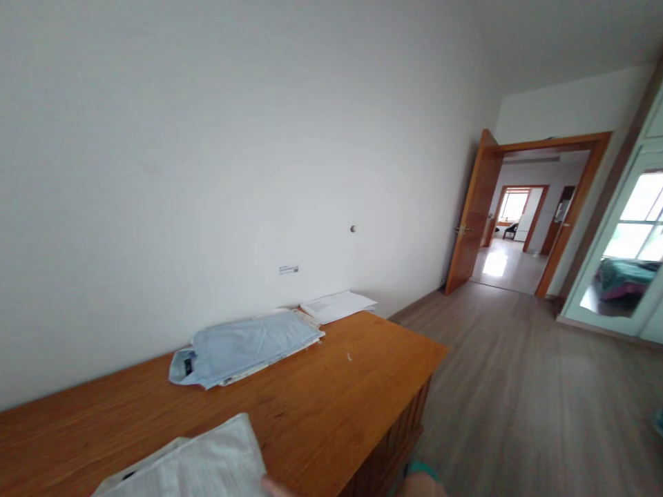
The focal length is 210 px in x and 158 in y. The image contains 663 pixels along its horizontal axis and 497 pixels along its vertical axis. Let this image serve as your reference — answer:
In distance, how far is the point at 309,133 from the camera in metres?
1.506

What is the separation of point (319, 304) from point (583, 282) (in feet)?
6.977

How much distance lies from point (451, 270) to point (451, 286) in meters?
0.271

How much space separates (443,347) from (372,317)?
11.46 inches

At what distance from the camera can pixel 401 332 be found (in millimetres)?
747

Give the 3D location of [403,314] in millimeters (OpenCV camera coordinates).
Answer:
(605, 739, 1705)

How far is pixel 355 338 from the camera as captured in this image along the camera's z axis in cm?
73.1

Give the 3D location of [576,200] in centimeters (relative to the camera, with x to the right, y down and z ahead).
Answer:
(232.1, -61.1, 165.6)

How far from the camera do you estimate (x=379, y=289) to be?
5.426ft

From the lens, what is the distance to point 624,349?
1187 millimetres

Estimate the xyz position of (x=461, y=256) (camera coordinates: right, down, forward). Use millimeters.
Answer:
(1330, 107, 1993)

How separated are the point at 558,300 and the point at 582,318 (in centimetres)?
70.3

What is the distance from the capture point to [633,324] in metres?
1.262

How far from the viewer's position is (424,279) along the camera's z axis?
1818 mm

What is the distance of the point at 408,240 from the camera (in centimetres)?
170.4

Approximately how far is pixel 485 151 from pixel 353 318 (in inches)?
77.45

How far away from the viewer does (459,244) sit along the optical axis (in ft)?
6.156

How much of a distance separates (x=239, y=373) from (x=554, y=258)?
9.975 feet
